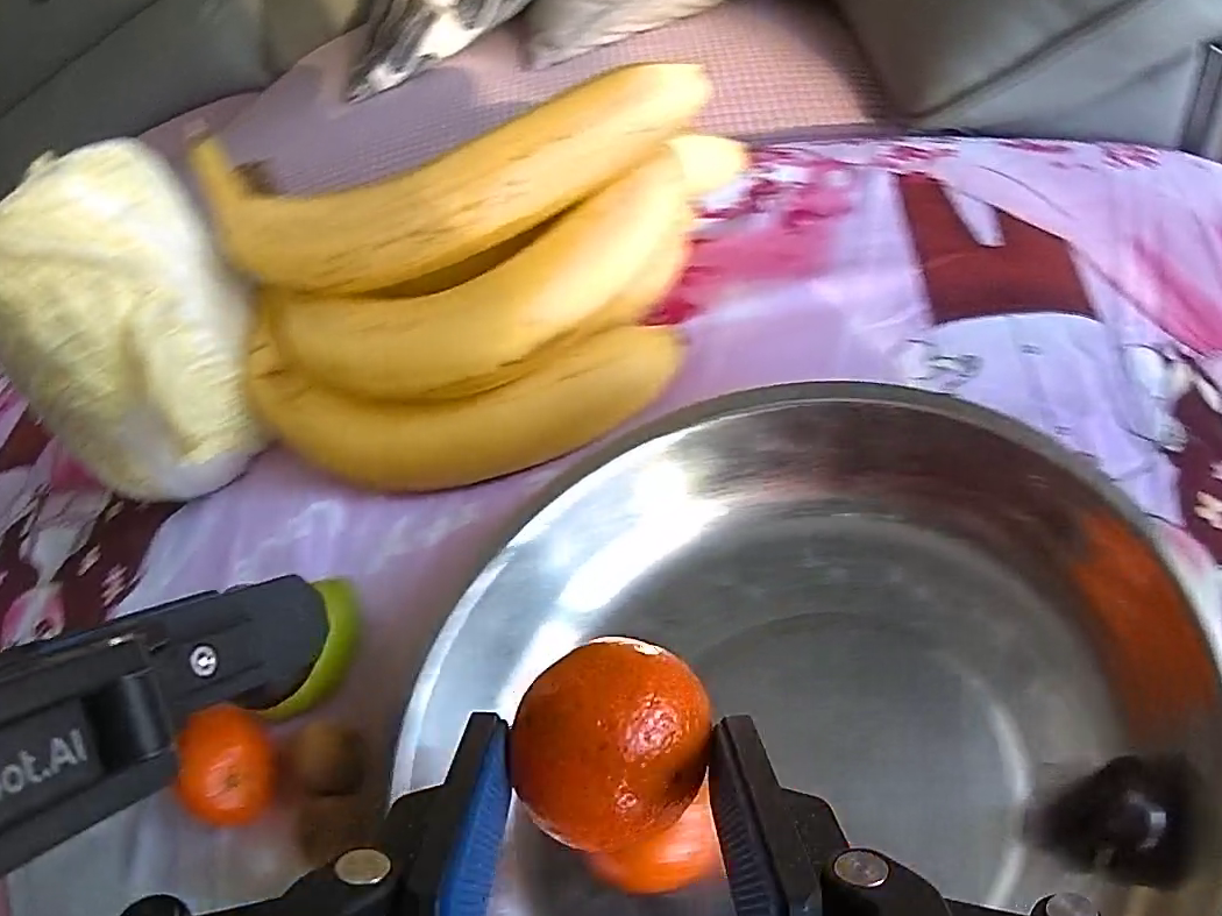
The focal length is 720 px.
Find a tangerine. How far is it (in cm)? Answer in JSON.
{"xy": [611, 735], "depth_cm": 11.0}
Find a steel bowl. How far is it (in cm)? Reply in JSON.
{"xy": [940, 619], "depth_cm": 19.1}
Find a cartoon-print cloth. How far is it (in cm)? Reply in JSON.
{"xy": [1135, 304], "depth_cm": 22.5}
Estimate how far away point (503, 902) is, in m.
0.18
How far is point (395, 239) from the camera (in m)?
0.21
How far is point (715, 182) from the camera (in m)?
0.25
